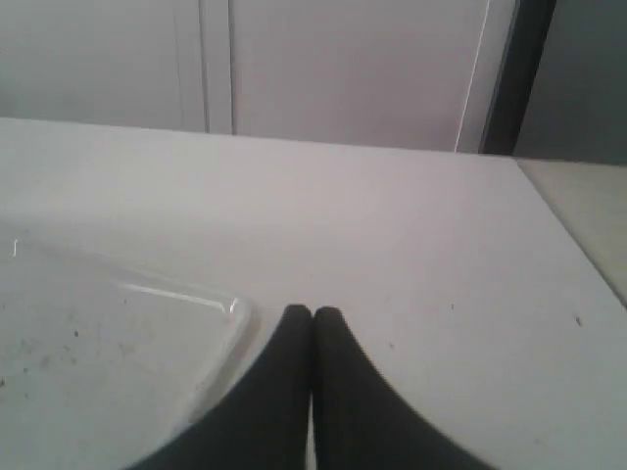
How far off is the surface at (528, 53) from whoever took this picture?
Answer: 0.896 metres from the camera.
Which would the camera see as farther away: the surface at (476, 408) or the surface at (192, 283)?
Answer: That would be the surface at (192, 283).
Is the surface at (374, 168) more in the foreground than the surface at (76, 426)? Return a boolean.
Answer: False
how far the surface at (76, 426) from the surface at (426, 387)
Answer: Straight line: 0.229 metres.
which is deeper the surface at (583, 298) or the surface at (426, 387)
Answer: The surface at (583, 298) is further.
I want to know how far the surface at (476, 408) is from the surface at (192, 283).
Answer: I'd say 0.245 metres.
